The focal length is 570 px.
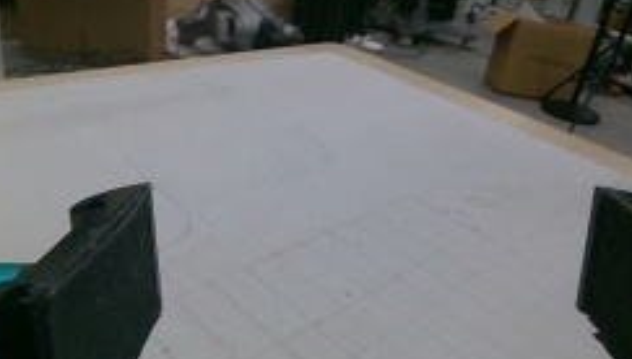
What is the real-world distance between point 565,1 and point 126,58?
9.016 ft

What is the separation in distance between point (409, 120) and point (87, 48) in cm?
206.2

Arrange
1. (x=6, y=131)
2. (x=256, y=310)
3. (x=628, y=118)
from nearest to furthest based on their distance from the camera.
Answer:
(x=256, y=310) < (x=6, y=131) < (x=628, y=118)

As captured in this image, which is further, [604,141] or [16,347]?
[604,141]

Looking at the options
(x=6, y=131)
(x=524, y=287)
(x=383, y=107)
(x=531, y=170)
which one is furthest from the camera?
(x=383, y=107)

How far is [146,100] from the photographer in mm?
440

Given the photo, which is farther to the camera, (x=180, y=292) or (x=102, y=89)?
(x=102, y=89)

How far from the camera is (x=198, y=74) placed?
0.512 meters

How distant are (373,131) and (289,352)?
25.8cm

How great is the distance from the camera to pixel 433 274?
0.964 ft

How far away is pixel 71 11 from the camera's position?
85.13 inches

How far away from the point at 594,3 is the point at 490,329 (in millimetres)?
3689

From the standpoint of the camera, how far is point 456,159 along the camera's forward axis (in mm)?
433

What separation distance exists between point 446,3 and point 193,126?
12.467 ft

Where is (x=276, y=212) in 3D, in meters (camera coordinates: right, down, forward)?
(-0.022, 0.019, 0.323)

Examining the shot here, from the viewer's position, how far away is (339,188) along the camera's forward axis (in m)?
0.361

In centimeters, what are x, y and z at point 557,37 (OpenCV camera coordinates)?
(111.4, -65.3, 260.8)

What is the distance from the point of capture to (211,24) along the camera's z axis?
251.8cm

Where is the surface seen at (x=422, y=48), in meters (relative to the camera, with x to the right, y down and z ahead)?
(0.622, -0.766, 3.315)

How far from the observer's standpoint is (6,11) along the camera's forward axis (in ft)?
7.297

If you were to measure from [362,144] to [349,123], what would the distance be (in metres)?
0.041

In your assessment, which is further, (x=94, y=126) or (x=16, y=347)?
(x=94, y=126)

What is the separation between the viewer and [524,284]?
11.70 inches
